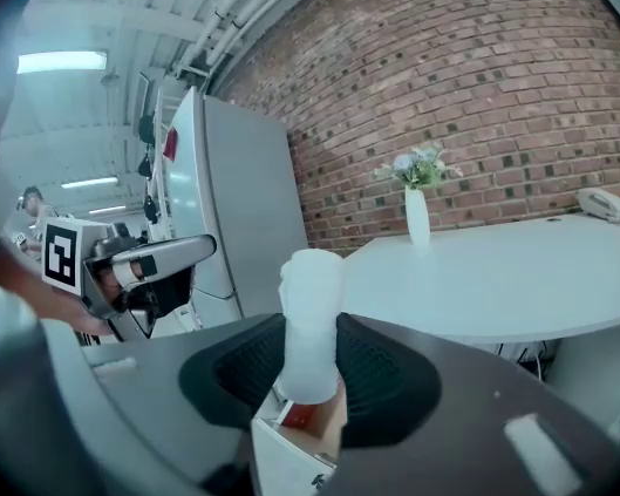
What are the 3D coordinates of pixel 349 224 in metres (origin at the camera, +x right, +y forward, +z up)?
(0.206, 0.893, 0.120)

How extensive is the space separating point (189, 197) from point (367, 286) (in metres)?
0.698

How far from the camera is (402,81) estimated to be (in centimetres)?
52.0

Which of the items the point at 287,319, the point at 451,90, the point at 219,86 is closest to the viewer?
the point at 287,319

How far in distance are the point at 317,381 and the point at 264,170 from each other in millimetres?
836

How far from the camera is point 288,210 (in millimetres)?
896

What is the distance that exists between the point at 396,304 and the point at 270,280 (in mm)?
580

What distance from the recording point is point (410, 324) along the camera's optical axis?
25.8cm

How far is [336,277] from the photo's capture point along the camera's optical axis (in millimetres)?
101

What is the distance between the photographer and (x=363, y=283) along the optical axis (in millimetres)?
417

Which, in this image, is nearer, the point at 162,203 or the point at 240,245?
the point at 240,245

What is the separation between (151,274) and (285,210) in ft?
2.517

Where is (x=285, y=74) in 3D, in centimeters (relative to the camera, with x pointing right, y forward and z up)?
(-17.0, 85.2, 114.3)

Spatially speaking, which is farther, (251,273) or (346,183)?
(346,183)

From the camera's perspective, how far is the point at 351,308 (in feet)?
1.092

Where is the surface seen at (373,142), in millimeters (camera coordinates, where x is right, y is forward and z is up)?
(291, 698, 480)

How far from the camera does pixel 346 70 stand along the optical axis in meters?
0.640

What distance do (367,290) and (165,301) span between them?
1.195ft

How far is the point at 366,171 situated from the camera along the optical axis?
2.500 feet

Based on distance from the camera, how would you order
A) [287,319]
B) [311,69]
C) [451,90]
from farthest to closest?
[311,69] → [451,90] → [287,319]

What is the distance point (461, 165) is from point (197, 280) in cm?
123.4

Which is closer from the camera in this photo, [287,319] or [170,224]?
[287,319]

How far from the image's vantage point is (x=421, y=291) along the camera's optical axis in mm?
312
